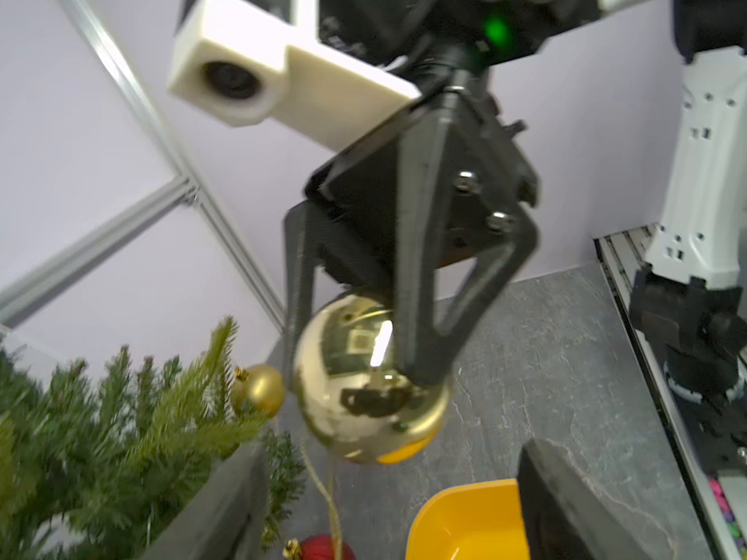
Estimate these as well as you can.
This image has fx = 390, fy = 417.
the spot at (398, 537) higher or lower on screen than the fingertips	lower
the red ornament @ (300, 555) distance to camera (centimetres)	27.7
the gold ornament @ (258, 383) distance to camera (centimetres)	41.5
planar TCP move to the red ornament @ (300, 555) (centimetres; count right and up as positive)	[-6.0, -22.3]
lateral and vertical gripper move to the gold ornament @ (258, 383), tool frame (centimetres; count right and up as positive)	[-13.4, -22.4]
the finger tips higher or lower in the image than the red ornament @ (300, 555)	higher
